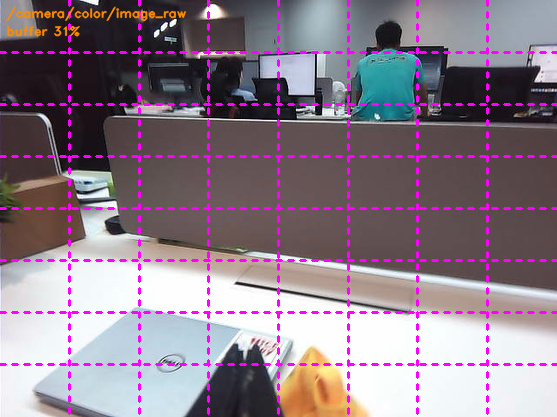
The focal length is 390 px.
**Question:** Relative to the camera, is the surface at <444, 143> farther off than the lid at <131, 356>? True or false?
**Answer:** True.

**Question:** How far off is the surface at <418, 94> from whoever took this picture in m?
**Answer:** 2.79 m.

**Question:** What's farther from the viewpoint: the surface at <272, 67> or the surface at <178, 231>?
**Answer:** The surface at <272, 67>.

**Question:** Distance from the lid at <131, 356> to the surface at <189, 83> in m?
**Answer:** 4.59 m.

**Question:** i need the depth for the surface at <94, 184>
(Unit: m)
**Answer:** 1.53 m.

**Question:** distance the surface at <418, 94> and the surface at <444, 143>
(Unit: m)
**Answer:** 2.28 m.

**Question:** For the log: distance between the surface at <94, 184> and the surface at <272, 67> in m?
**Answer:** 2.89 m.

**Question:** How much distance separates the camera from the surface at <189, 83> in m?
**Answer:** 4.78 m.

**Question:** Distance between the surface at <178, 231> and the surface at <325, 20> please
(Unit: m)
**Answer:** 5.20 m.

